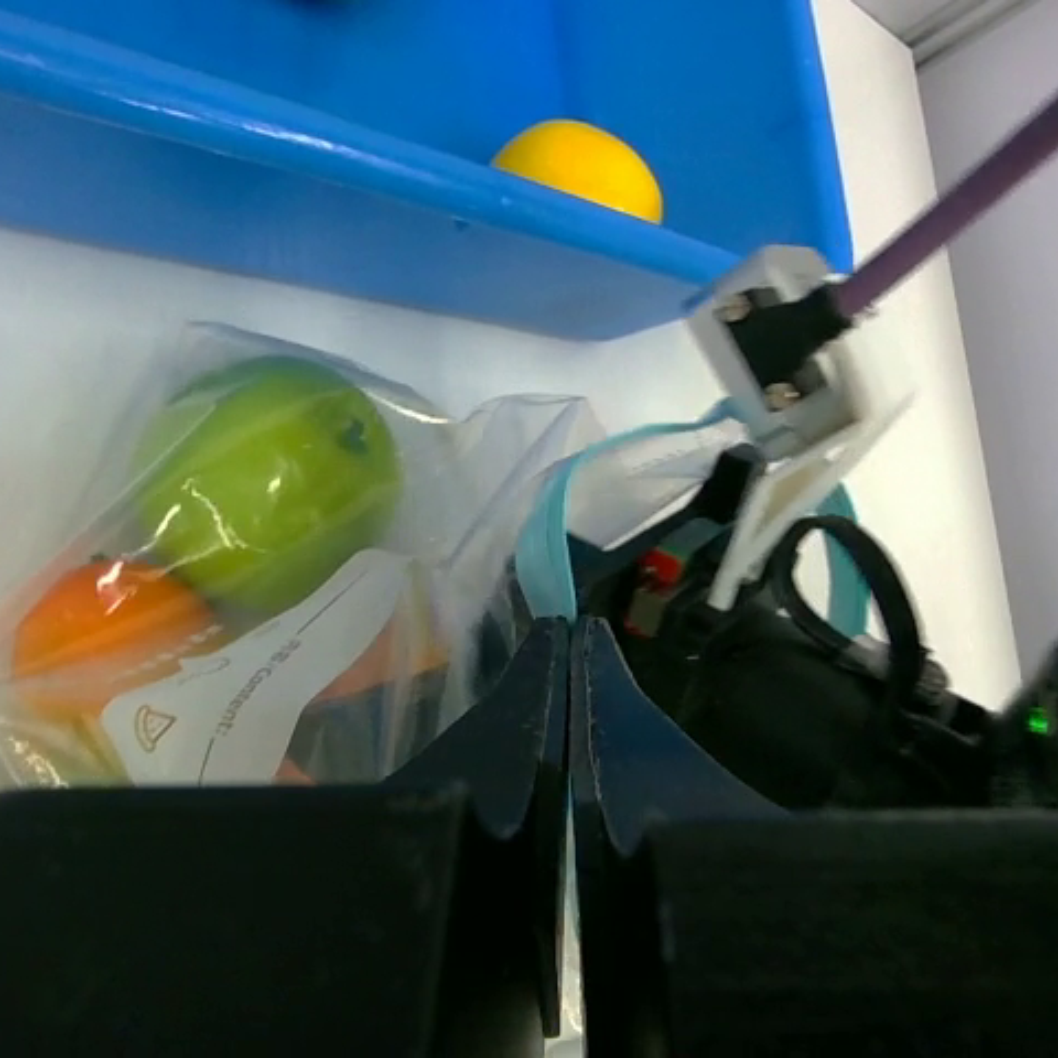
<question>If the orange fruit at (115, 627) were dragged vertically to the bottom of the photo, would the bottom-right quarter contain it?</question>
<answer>No.</answer>
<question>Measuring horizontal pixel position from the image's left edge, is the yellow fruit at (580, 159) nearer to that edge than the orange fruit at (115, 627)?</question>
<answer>No.</answer>
